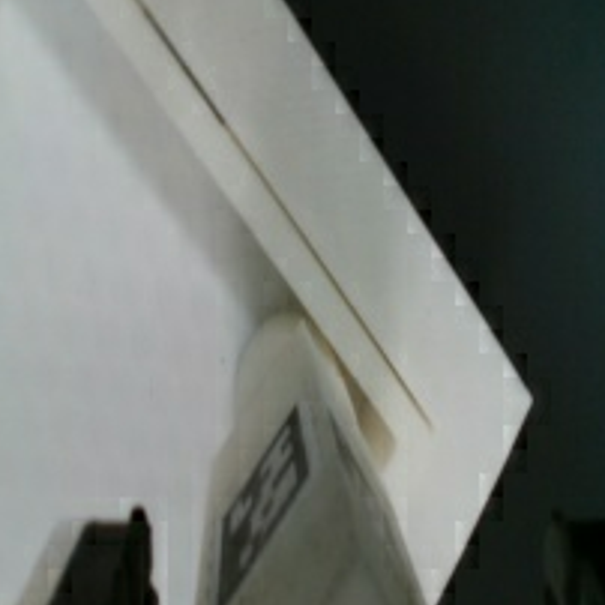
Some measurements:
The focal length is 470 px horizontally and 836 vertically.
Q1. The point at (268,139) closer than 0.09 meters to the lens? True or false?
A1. False

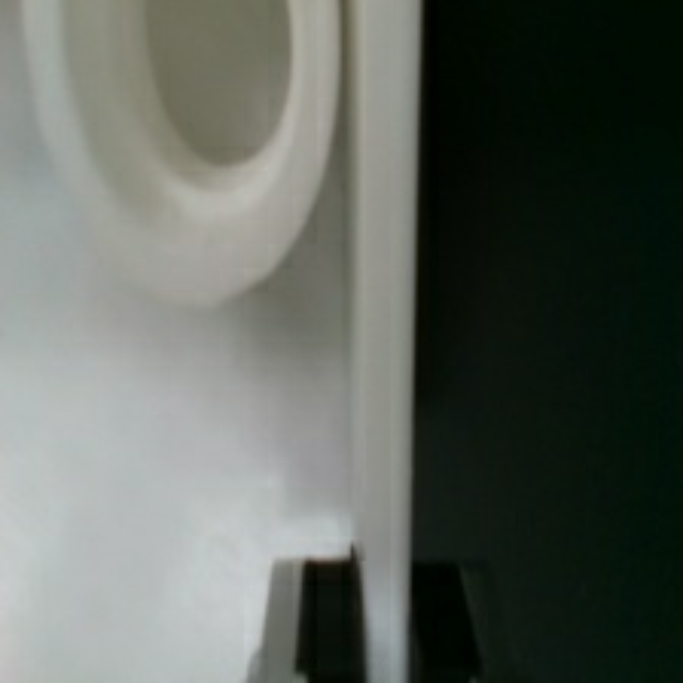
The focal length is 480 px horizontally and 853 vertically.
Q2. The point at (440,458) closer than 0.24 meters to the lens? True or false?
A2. True

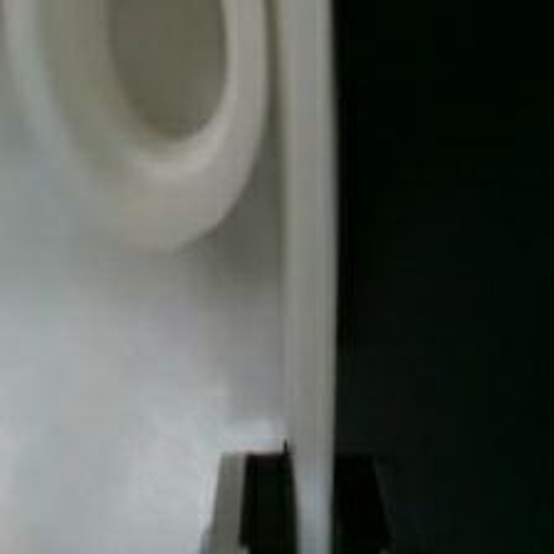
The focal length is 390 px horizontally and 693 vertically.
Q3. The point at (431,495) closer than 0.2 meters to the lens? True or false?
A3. True

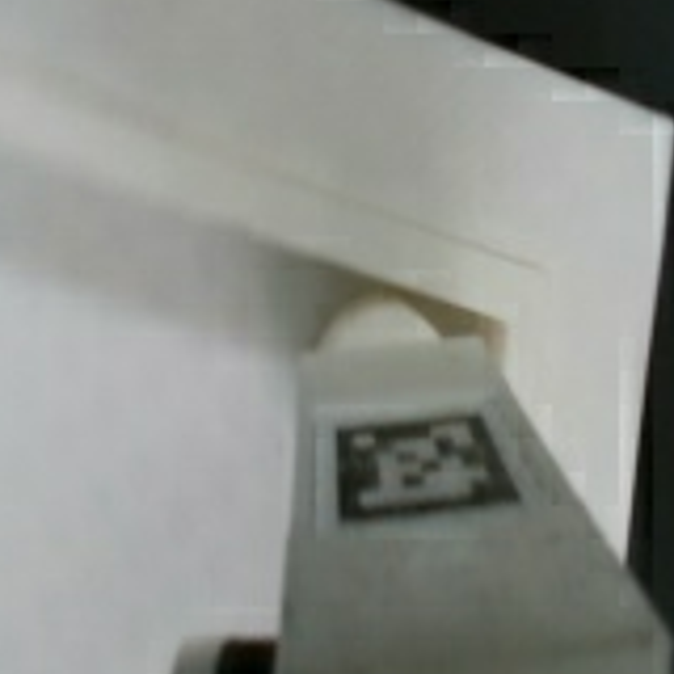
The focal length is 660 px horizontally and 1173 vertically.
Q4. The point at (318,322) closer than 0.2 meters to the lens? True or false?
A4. True

